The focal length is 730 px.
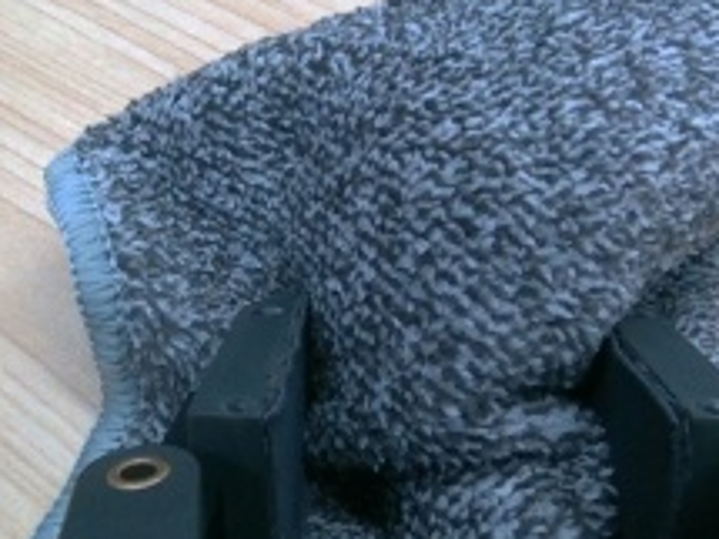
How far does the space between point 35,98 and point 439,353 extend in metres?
0.111

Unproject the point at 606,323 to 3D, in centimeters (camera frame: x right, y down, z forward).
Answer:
(2.8, 0.6, 8.1)

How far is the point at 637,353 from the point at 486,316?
17 millimetres

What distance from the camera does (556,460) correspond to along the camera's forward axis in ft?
0.260

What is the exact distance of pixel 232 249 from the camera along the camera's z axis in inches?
3.82

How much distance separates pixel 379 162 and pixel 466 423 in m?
0.033

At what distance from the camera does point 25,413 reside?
0.368 ft

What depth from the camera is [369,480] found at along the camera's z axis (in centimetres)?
8.3

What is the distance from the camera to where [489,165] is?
0.085m

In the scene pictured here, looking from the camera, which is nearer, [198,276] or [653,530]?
[653,530]

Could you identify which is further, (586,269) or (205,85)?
(205,85)

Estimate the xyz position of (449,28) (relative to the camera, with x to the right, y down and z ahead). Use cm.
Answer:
(1.2, -3.2, 9.8)

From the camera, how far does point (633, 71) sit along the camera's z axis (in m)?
0.089

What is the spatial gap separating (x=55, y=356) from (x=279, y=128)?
5.4 cm

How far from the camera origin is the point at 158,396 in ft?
0.295

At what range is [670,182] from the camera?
8.4 centimetres

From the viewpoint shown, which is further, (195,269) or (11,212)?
(11,212)
